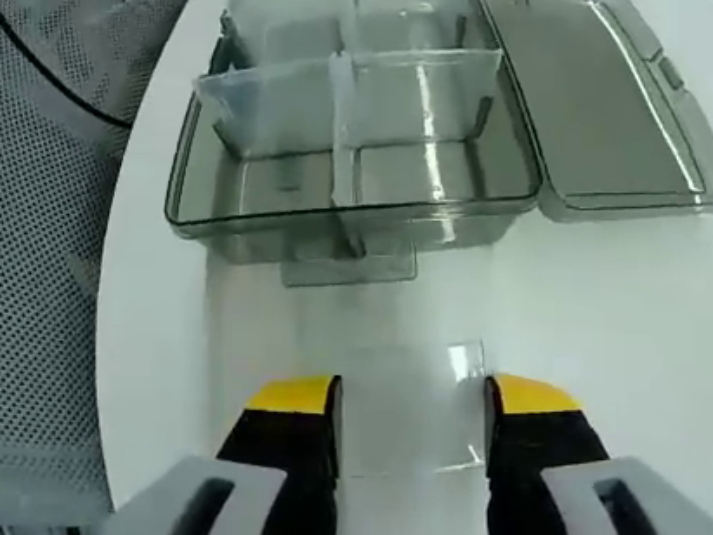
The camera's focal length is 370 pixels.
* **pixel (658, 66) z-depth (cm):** 13
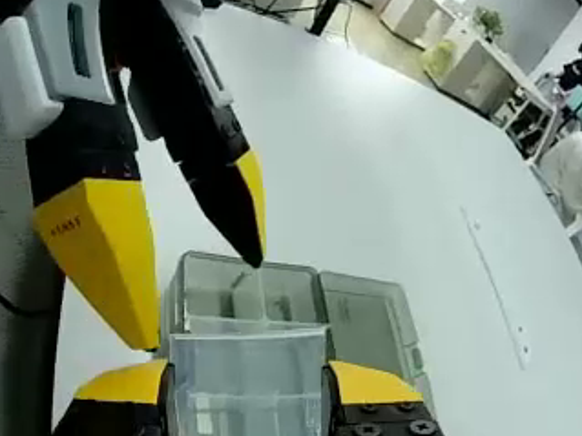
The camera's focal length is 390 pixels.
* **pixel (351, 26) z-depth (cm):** 369
